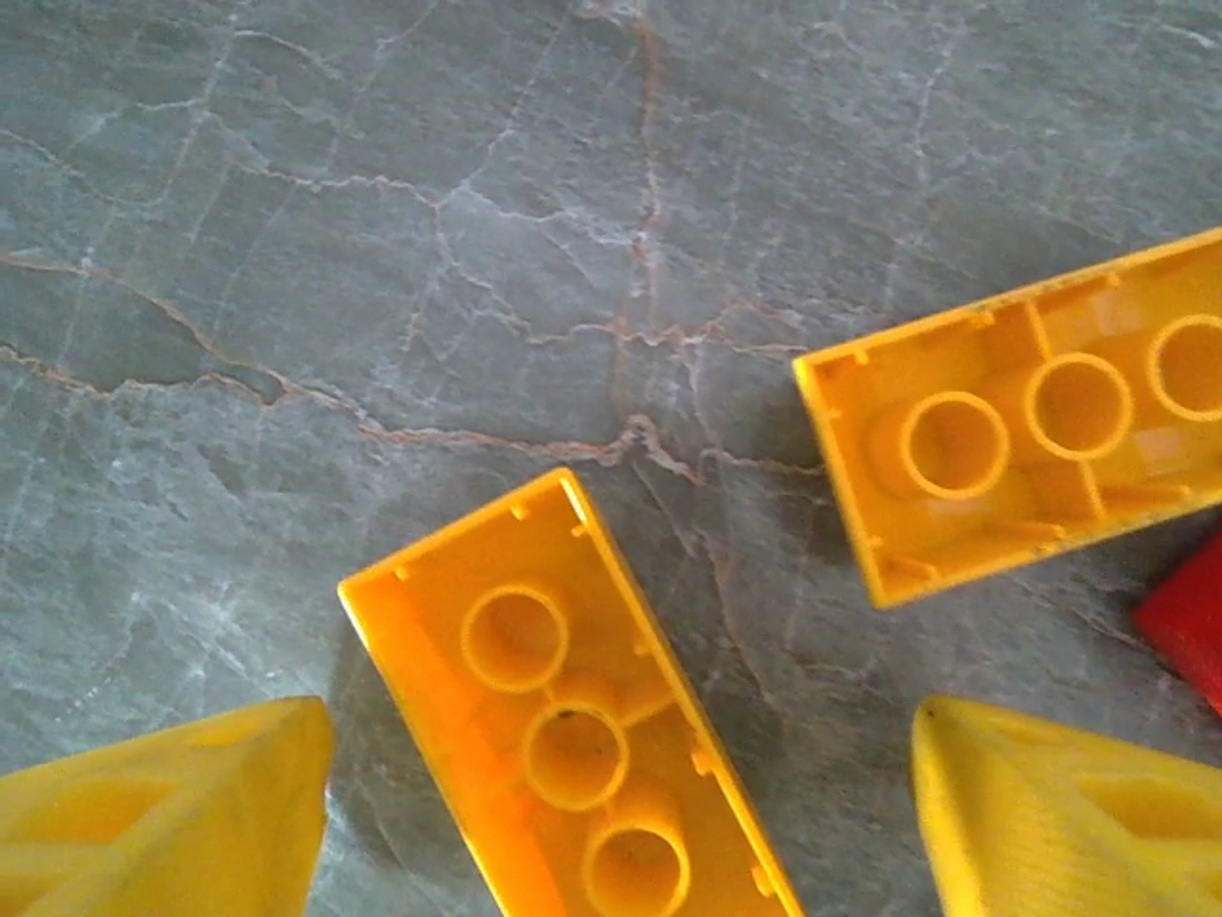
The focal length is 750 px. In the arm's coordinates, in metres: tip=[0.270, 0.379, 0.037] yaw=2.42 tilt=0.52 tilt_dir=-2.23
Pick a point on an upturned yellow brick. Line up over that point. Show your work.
Upturned yellow brick: pixel (573, 736)
Where the gripper would land: (621, 733)
Offset right in the picture ~ -0.006 m
Offset up in the picture ~ -0.002 m
Picture right, in the arm's axes = (cos(yaw), sin(yaw)) = (cos(2.42), sin(2.42)) = (-0.751, 0.661)
Picture up, in the arm's axes = (-sin(yaw), cos(yaw)) = (-0.661, -0.751)
Move = offset right * picture right + offset up * picture up = -0.006 * (-0.751, 0.661) + (-0.002) * (-0.661, -0.751) = (0.006, -0.002) m
Target = tip + move = (0.270, 0.379) + (0.006, -0.002) = (0.276, 0.377) m
Distance to move = sqrt(0.006**2 + (-0.002)**2) = 0.006 m
Lined up before the move (within 0.02 m)? 0.006 < 0.02, so yes
